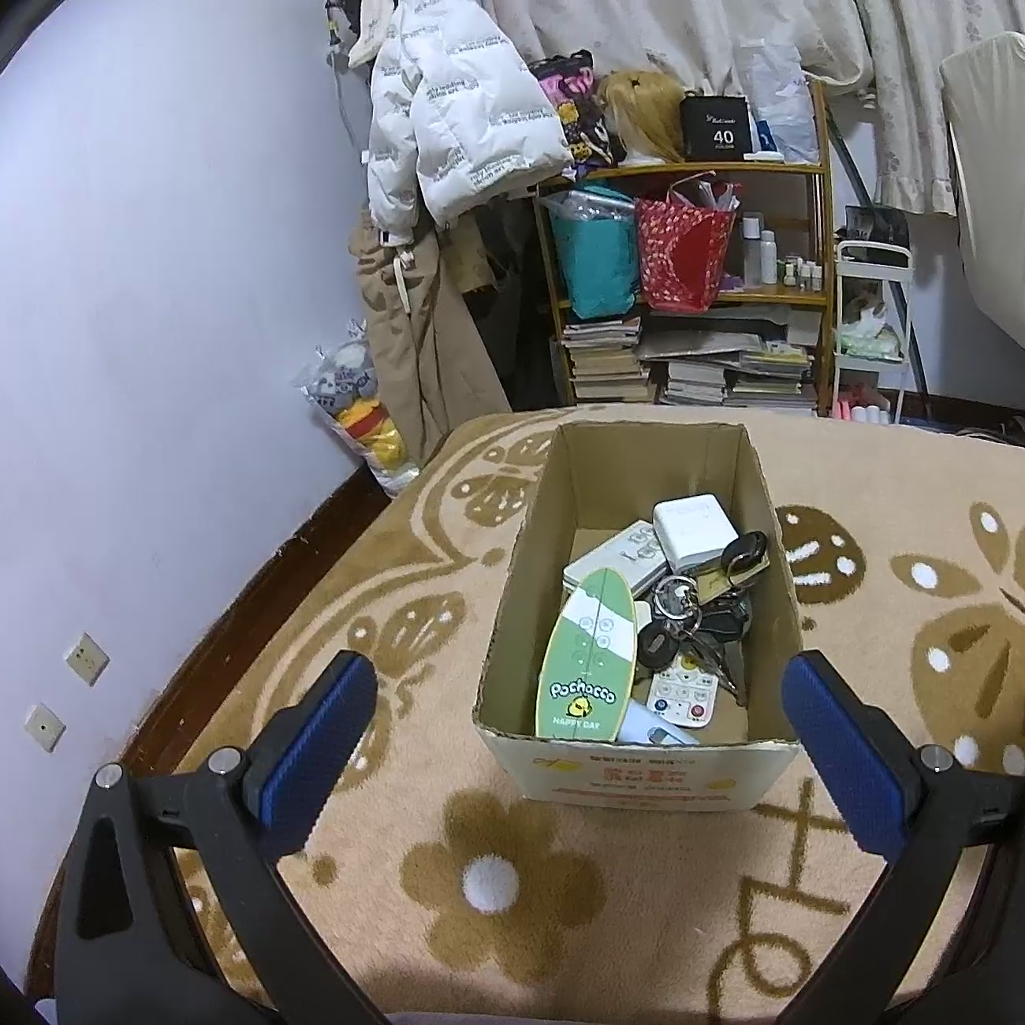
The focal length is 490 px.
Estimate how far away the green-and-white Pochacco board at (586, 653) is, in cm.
29.4
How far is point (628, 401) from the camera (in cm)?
124.2
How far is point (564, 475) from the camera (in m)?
0.37
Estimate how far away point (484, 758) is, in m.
0.28
